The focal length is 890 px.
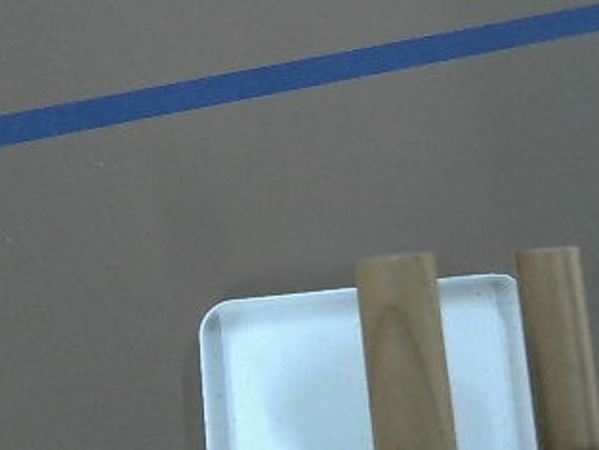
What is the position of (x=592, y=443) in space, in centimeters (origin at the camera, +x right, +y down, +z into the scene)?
(6.0, 4.5, 18.0)

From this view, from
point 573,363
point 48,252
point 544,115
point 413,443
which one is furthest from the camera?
point 544,115

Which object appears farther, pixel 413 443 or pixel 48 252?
pixel 48 252

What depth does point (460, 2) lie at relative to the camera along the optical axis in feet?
1.023

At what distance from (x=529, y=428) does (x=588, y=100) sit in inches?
4.61

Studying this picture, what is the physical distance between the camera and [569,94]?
0.311 m

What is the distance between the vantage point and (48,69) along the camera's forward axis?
29.6cm

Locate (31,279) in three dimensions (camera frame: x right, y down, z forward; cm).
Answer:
(-8.3, 1.7, 28.8)

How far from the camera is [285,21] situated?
305 millimetres

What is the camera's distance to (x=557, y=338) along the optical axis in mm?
183

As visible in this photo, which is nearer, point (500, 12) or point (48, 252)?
point (48, 252)

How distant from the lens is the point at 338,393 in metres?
0.290

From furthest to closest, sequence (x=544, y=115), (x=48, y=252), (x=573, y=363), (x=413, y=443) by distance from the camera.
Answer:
(x=544, y=115) → (x=48, y=252) → (x=573, y=363) → (x=413, y=443)

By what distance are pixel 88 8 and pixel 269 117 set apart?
0.070 metres

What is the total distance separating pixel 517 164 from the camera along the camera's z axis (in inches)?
12.06

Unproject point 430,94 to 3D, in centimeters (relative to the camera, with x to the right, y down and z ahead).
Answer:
(4.6, -4.6, 30.7)

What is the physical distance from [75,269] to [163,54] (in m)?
0.076

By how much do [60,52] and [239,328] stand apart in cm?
10.8

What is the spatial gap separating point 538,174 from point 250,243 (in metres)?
0.103

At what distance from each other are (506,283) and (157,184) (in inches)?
4.76

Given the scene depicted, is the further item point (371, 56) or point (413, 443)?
point (371, 56)

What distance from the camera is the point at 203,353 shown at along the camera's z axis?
0.287 meters

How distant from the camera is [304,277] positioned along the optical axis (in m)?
0.295
